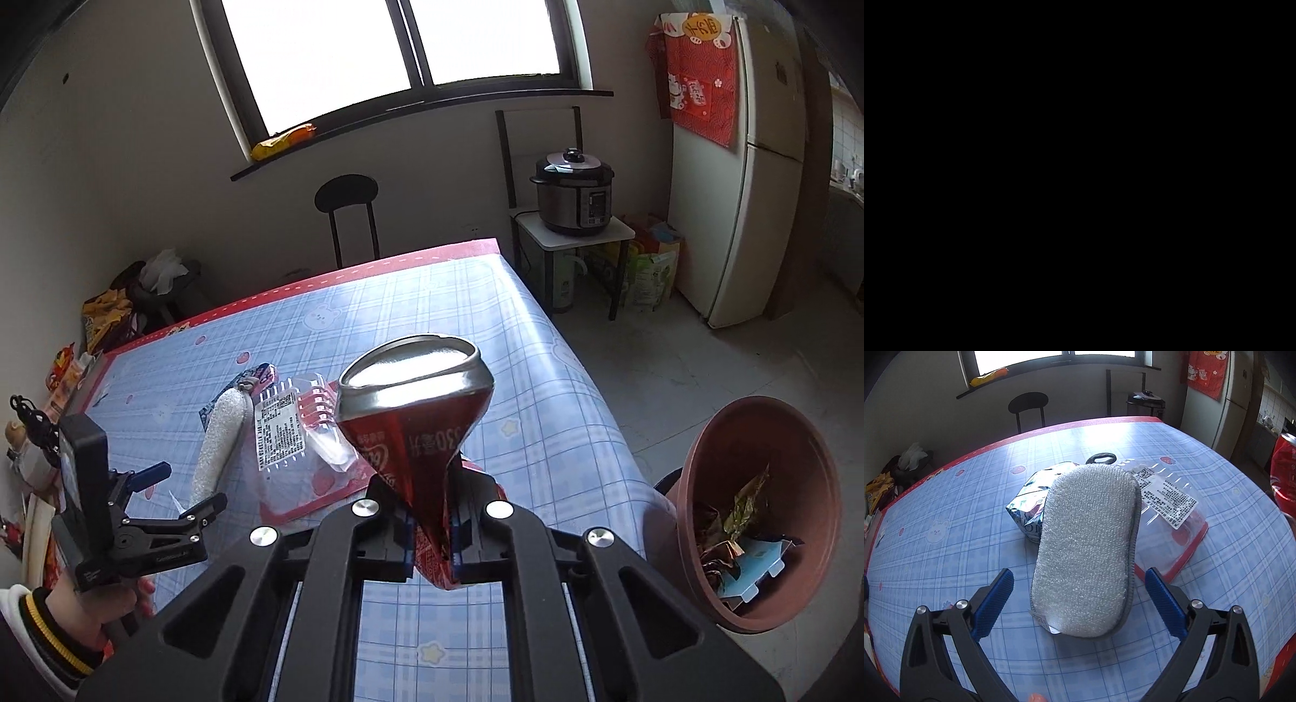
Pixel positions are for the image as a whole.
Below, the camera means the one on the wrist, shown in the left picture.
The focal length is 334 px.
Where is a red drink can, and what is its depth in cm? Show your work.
Location: (416, 405)
Edges: (336, 416), (459, 449)
Apparent size = sqrt((459 - 336)^2 + (449 - 416)^2) = 127 px
Actual size ≈ 3.3 cm
Depth = focal length * actual size / apparent size = 334 * 3.3 / 127 = 8.7 cm
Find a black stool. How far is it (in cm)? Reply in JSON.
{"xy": [346, 193], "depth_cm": 99.1}
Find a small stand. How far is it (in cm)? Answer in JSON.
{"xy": [576, 239], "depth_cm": 98.8}
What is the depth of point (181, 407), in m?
0.406
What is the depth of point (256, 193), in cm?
106.8
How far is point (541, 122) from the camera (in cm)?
100.9
